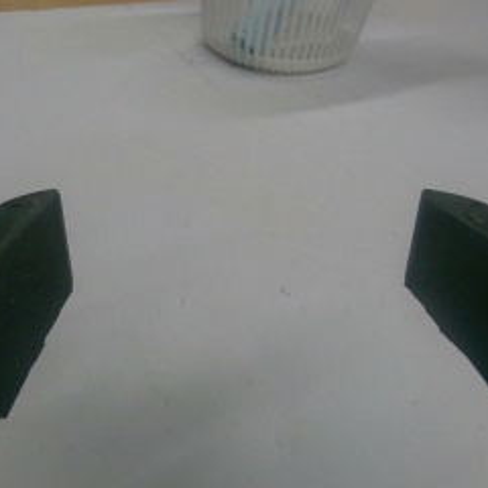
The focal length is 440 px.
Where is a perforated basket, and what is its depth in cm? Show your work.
Pixel: (291, 35)
Edges: (204, 36), (356, 36)
Size in pixels = 356 - 204 = 152 px
Actual size: about 11.3 cm
Depth = focal length * actual size / size in pixels = 440 * 11.3 / 152 = 32.7 cm
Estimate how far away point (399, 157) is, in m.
0.268
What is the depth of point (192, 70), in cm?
31.4
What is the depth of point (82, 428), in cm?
13.6
